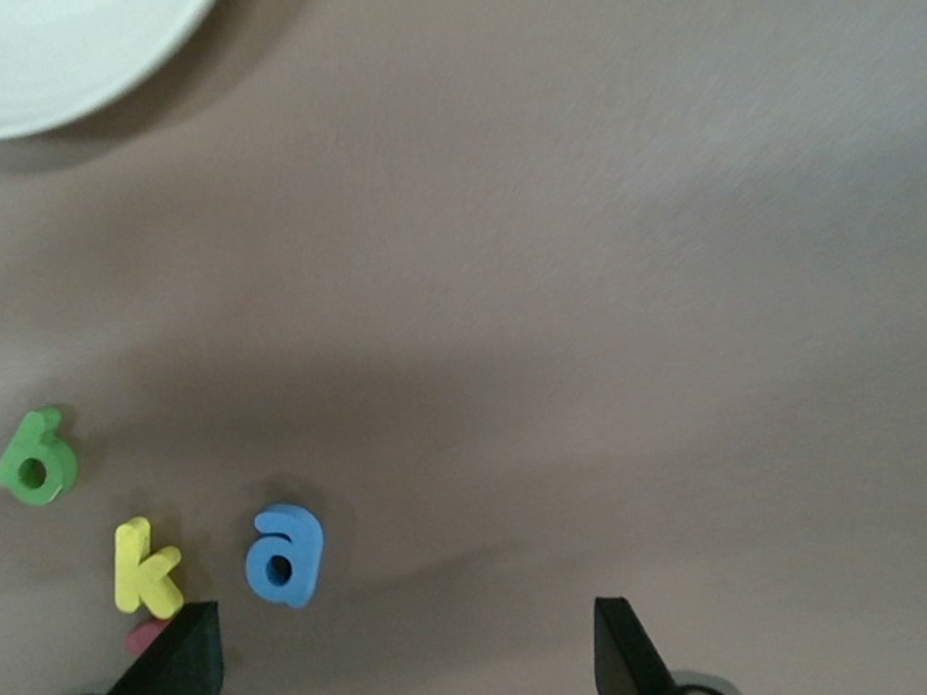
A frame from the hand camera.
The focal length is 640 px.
up or down, tool frame, gripper line to the plate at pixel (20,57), how far
15.6 cm up

Is the target, the plate, left or right of where the fingers are?
left

how far in front of the tool tip is the plate, along the approach
5.5 cm

